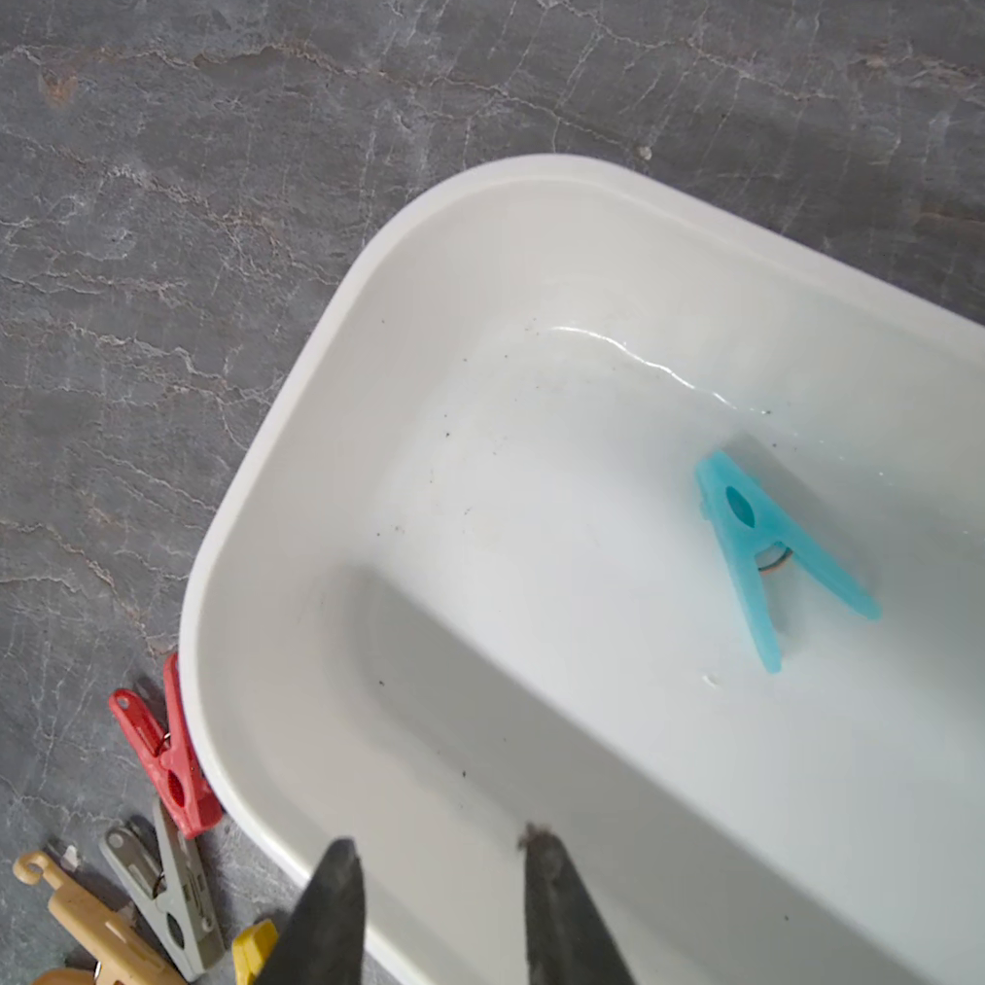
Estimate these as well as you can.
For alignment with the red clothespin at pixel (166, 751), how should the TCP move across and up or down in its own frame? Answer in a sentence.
It's 9.0 cm left and 8.0 cm down.
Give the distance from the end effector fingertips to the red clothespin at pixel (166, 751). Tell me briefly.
15.8 cm in a straight line.
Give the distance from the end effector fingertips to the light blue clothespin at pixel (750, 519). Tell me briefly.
12.7 cm in a straight line.
